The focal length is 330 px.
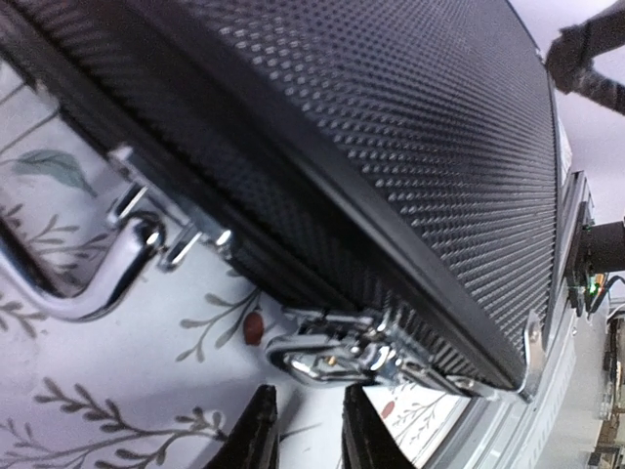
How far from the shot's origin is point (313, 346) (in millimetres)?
79

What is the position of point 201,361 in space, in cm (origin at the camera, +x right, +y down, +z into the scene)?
(-3.1, 3.7, 8.7)

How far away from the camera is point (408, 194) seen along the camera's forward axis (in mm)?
51

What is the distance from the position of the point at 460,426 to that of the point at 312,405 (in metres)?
0.103

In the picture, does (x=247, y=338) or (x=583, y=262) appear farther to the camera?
(x=583, y=262)

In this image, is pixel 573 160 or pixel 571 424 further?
pixel 573 160

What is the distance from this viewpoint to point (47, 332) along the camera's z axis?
0.065 metres

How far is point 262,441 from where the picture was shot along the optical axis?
0.066 metres

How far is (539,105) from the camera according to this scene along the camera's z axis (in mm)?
115

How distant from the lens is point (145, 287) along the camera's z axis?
0.082 m

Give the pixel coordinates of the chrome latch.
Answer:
(332,357)

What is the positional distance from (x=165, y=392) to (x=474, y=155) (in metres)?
0.099

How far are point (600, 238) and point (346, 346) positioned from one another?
0.415 metres

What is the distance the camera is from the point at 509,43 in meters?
0.112

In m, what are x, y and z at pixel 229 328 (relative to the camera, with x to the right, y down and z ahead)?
(-0.023, 0.029, 0.093)

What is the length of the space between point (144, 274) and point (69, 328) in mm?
26

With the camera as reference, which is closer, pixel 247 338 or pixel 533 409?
pixel 247 338

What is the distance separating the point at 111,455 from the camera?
0.066 meters
